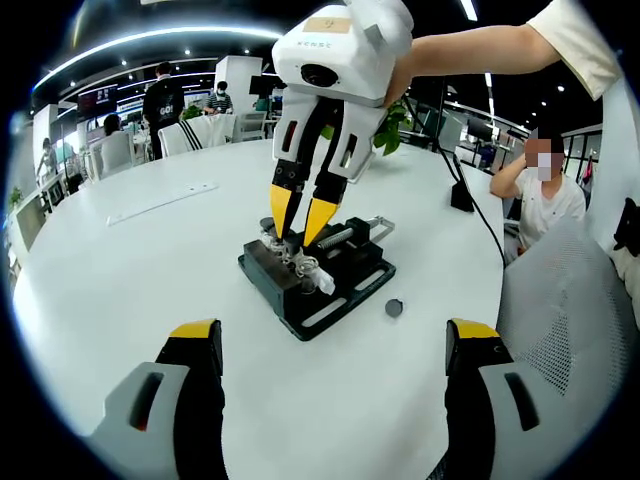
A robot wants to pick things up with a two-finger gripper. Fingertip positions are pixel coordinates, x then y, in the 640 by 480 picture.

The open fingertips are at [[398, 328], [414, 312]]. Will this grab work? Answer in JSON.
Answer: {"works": false, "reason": "misses"}

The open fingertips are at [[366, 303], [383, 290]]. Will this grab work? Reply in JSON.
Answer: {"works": false, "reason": "misses"}

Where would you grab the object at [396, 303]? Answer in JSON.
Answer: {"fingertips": [[373, 316], [411, 305]]}

